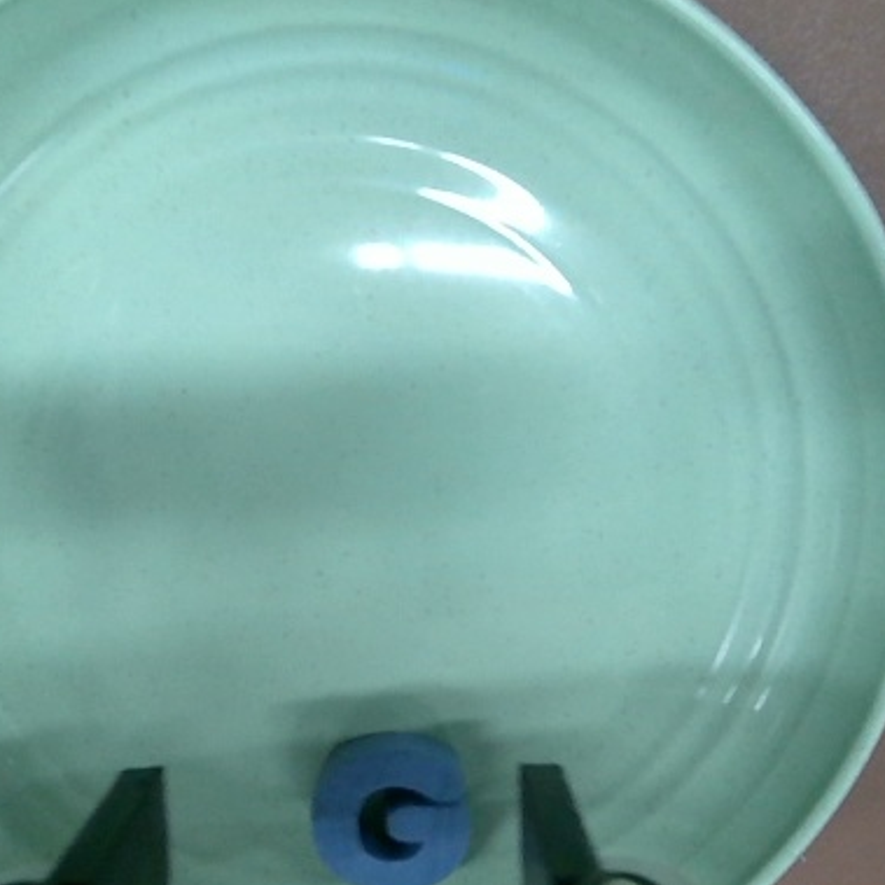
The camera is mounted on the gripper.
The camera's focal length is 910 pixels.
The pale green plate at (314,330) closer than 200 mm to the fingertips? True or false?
true

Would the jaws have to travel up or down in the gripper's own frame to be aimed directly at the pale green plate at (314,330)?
up

